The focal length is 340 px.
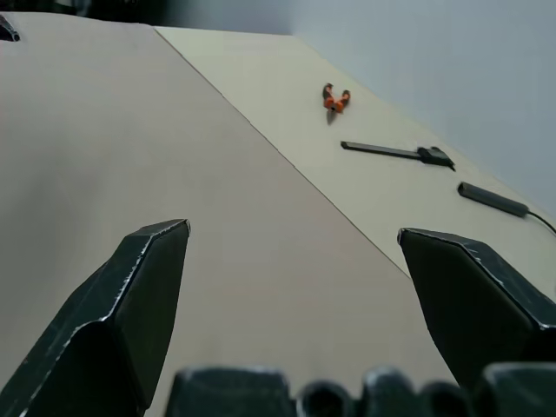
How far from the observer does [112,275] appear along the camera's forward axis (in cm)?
6.5

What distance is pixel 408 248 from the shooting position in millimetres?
101

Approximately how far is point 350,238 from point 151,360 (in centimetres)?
34.0

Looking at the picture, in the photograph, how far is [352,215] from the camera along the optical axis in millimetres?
428

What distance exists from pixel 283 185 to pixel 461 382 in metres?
0.362

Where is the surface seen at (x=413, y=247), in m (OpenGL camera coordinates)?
(0.039, -0.012, -0.097)

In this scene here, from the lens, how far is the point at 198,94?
561 millimetres

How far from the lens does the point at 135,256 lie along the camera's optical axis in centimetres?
7.0

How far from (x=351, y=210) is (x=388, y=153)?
19.8 centimetres

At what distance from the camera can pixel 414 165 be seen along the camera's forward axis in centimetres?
58.2

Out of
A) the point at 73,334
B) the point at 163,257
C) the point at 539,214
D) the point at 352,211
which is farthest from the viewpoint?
the point at 539,214

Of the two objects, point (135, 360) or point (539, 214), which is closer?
point (135, 360)

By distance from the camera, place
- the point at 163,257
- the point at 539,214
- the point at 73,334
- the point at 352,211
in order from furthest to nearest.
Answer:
1. the point at 539,214
2. the point at 352,211
3. the point at 163,257
4. the point at 73,334

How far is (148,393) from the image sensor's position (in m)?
0.068

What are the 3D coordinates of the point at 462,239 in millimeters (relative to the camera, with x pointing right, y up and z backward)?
(43, -8, -78)

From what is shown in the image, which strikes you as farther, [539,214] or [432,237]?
[539,214]

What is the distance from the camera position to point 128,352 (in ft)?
0.199

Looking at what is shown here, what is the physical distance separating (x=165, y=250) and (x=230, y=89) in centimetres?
57.5

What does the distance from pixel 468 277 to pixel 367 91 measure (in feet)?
2.585

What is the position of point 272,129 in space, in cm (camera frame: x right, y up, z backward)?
(-0.4, 11.6, -53.8)

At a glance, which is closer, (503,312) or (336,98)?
(503,312)

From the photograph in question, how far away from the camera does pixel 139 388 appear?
0.065 meters
